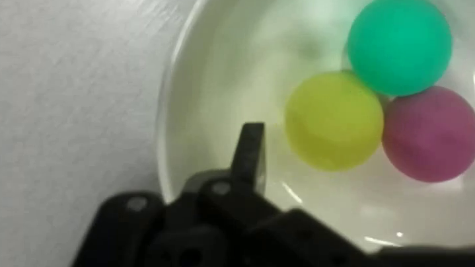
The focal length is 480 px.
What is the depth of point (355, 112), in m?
0.180
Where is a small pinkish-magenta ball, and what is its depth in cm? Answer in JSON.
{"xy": [431, 125], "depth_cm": 17.8}
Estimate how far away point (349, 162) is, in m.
0.186
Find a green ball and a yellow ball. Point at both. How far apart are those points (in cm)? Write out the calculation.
Green ball: pixel (399, 38), depth ≈ 16.5 cm
Yellow ball: pixel (334, 110), depth ≈ 18.1 cm
Gap in the image plane ≈ 3.3 cm
Depth gap = 18.1 - 16.5 = 1.6 cm
Straight-line distance = √(gap in the image plane² + depth gap²) = √(3.3² + 1.6²) = 3.7 cm
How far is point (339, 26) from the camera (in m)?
0.196
